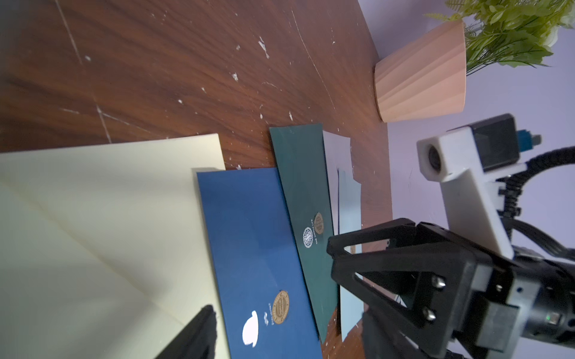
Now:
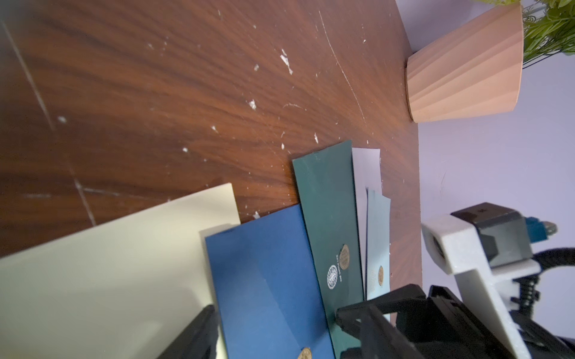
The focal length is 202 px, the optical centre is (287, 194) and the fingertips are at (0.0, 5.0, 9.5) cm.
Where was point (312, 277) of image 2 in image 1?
[289, 232]
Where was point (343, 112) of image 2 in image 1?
[315, 99]
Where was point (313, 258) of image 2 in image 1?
[289, 216]
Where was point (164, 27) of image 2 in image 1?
[164, 3]
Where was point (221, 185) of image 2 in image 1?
[209, 134]
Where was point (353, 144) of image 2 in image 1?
[324, 128]
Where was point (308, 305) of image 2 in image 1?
[285, 254]
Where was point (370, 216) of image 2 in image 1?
[342, 194]
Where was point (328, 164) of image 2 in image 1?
[301, 139]
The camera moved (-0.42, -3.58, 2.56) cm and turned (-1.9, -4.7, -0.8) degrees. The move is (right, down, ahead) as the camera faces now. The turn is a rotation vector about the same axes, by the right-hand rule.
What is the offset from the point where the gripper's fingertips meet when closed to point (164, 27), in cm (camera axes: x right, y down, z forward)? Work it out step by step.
Same point in image 1: (164, 3)
Lens distortion: small, but non-square pixels can throw off triangulation
Estimated depth ≈ 8.8 cm
Right of the camera ≈ -5.4 cm
Down from the camera ≈ -6.9 cm
From the fingertips = (right, down, depth) − fingertips = (-5.4, -6.9, 8.8) − (0.0, 5.0, 9.5) = (-5.4, -11.9, -0.7) cm
Between the fingers? no
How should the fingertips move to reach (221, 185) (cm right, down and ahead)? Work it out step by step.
Same point in image 1: (209, 134)
Lens distortion: small, but non-square pixels can throw off triangulation
Estimated depth ≈ 10.7 cm
Right of the camera = (x − centre x) × depth ÷ focal length = (221 − 287) × 10.7 ÷ 202 = -3.5 cm
Down from the camera = (y − centre y) × depth ÷ focal length = (185 − 194) × 10.7 ÷ 202 = -0.5 cm
From the fingertips = (right, down, depth) − fingertips = (-3.5, -0.5, 10.7) − (0.0, 5.0, 9.5) = (-3.5, -5.5, 1.2) cm
Between the fingers? no
